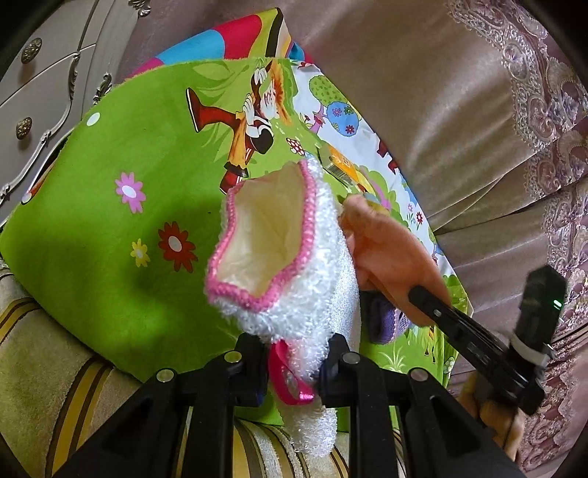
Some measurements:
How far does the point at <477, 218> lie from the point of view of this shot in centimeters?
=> 54.5 centimetres.
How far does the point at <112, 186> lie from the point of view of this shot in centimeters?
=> 9.1 centimetres.
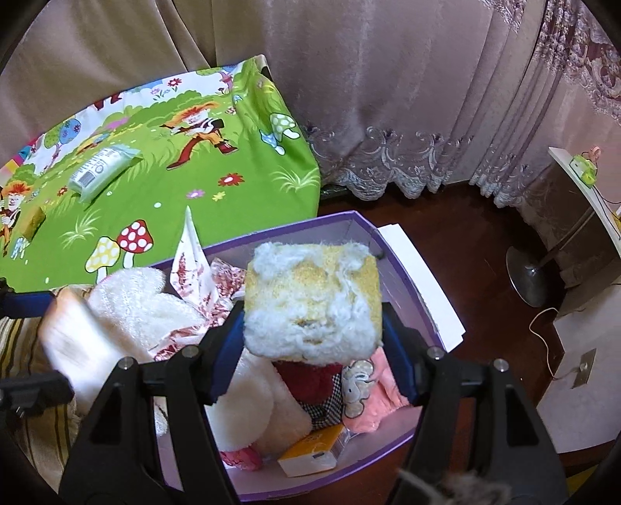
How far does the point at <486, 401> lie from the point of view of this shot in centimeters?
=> 4.8 centimetres.
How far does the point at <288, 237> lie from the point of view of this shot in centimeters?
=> 26.8 centimetres.
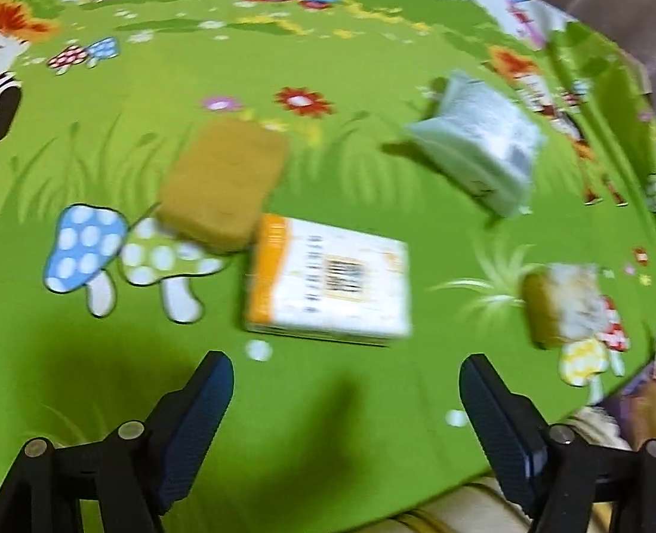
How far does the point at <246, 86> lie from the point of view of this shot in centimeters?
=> 23.3 centimetres.
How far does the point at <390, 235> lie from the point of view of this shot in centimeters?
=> 21.4 centimetres.
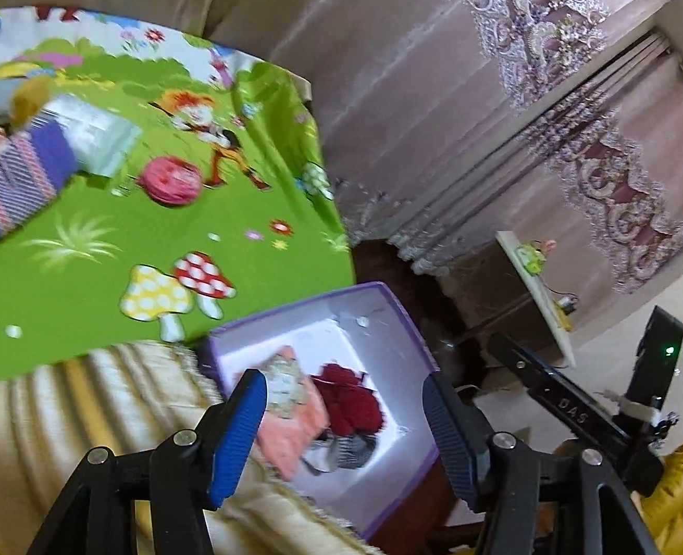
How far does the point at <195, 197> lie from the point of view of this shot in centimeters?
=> 31.9 centimetres.
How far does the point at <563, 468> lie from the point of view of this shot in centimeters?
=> 6.0 centimetres.
